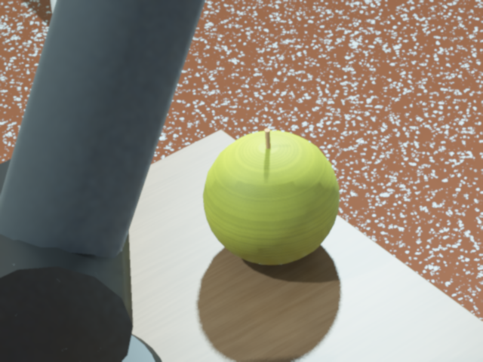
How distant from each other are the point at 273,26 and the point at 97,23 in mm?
1616

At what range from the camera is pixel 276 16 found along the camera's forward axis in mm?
2427

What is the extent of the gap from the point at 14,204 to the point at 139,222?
0.731ft

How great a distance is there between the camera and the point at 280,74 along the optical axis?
7.671 ft

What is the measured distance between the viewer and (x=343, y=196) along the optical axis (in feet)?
7.105

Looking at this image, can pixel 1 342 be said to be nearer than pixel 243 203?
Yes

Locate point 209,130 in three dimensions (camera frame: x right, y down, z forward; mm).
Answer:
(-33, -53, 2265)

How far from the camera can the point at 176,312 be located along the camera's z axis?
1026 millimetres

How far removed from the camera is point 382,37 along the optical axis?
2383 mm

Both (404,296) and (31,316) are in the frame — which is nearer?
(31,316)

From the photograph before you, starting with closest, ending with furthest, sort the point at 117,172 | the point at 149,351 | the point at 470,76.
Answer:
the point at 117,172 < the point at 149,351 < the point at 470,76

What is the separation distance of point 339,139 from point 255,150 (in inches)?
48.03

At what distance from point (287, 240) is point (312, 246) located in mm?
18

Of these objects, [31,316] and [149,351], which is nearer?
[31,316]

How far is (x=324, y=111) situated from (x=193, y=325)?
1.273 metres

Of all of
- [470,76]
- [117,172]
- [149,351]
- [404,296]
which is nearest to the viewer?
[117,172]

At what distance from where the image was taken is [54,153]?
83.8cm

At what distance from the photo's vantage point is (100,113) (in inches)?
32.40

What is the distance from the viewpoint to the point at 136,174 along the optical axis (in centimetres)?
85.2

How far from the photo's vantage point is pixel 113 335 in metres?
0.875

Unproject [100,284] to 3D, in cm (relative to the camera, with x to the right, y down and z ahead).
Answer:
(-5.5, 4.1, 85.9)

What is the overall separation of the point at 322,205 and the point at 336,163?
1.190 meters

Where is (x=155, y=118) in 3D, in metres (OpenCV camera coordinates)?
(-0.033, -0.024, 0.836)
